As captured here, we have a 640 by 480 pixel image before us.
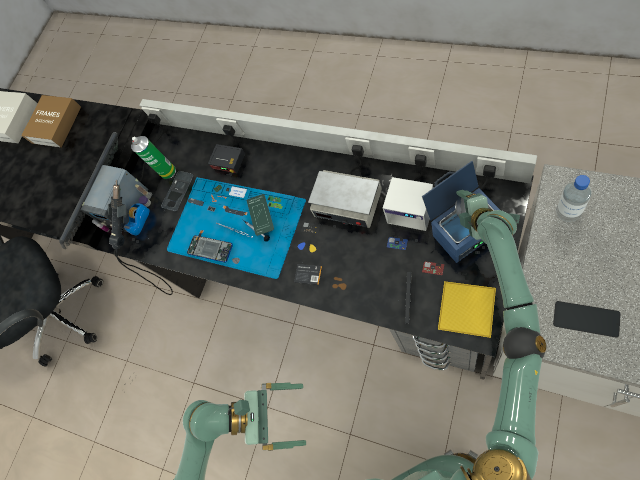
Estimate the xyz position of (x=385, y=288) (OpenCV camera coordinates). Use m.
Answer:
(0.205, 0.152, 1.633)

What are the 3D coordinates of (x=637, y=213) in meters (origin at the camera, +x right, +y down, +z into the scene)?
(0.885, -0.074, 1.456)

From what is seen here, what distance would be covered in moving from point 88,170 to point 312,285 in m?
1.047

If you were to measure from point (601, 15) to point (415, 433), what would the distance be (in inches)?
81.77

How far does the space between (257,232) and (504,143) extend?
4.779 ft

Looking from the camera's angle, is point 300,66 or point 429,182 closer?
point 429,182

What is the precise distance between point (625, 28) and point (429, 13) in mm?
926

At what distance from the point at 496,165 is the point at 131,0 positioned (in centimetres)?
289.1

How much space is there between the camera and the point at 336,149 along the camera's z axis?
184.0 centimetres

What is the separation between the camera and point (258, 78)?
3.138m

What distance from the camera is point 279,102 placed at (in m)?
3.032

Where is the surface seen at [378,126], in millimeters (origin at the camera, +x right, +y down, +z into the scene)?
(315, -610, 2808)

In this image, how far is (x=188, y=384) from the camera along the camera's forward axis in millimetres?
2521

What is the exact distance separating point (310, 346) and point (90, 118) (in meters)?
1.380

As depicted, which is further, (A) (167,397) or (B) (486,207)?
(A) (167,397)

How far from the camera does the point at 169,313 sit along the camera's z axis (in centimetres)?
269.0

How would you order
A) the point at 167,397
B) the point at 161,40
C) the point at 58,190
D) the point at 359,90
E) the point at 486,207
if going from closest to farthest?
the point at 486,207
the point at 58,190
the point at 167,397
the point at 359,90
the point at 161,40

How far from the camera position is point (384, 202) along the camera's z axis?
1610 millimetres

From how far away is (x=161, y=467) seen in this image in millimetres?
2402

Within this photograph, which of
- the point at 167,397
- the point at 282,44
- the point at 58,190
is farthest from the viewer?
the point at 282,44

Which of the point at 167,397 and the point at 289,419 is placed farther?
the point at 167,397

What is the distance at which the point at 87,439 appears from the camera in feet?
8.337

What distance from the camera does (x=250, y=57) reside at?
3217mm
